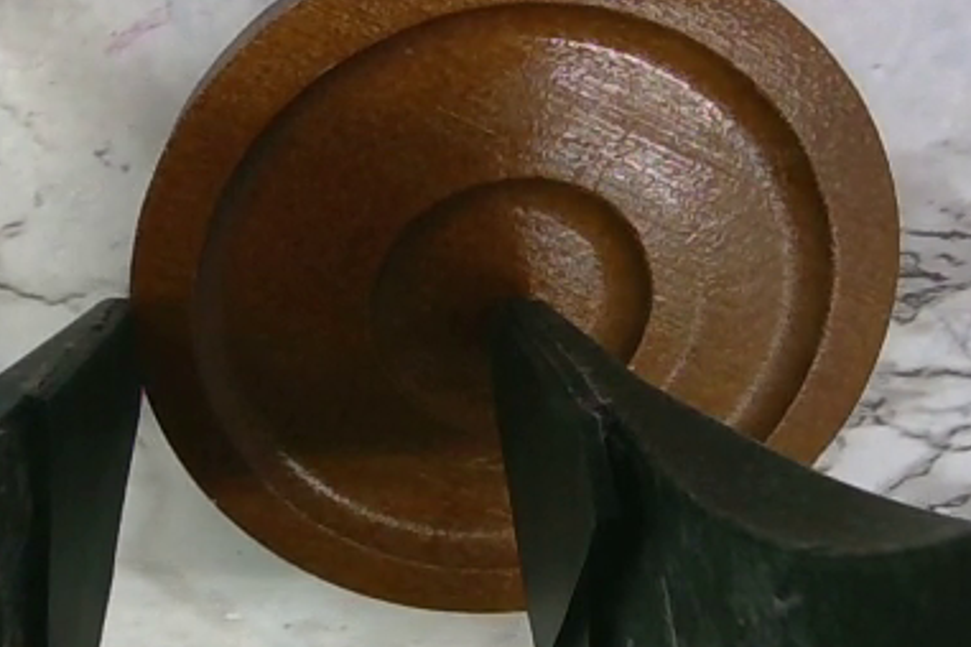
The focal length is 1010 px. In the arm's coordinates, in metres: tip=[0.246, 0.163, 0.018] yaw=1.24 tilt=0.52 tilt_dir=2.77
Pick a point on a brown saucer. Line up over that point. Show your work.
Brown saucer: at (567, 113)
Going straight down, the gripper lands at: (318, 318)
Offset right in the image ≈ 0.034 m
Offset up in the image ≈ 0.032 m
Image right, in the arm's axes = (cos(yaw), sin(yaw)) = (cos(1.24), sin(1.24)) = (0.325, 0.946)
Image up, in the arm's axes = (-sin(yaw), cos(yaw)) = (-0.946, 0.325)
Move = offset right × image right + offset up × image up = 0.034 × (0.325, 0.946) + 0.032 × (-0.946, 0.325) = (-0.019, 0.043) m
Goal = tip + move = (0.246, 0.163) + (-0.019, 0.043) = (0.227, 0.206) m
Length of the move = √((-0.019)² + 0.043²) = 0.047 m
Lined up before the move (within 0.02 m)? 0.047 ≥ 0.02, so no
